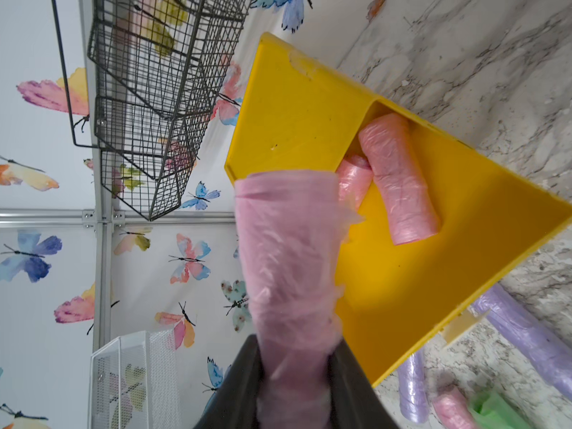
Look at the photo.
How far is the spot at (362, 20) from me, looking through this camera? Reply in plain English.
The distance between the camera and the spot at (362, 20) comes out to 16.9 inches.
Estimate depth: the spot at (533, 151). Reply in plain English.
Along the camera's viewing axis, the spot at (533, 151) is 10.3 inches out.
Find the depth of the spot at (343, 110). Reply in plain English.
The spot at (343, 110) appears at a camera distance of 7.5 inches.
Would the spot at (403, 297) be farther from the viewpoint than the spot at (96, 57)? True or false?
false
